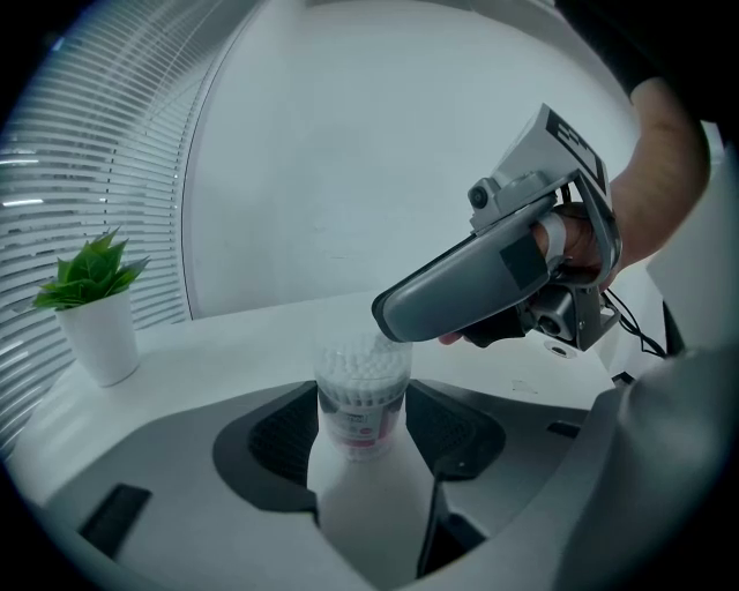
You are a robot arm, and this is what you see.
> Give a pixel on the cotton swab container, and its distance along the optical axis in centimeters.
(360,397), 7.4 centimetres
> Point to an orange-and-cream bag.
Not in view
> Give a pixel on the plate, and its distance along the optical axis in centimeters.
Can't see any plate
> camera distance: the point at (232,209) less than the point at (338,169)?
Yep
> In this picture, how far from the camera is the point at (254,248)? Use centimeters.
58.1
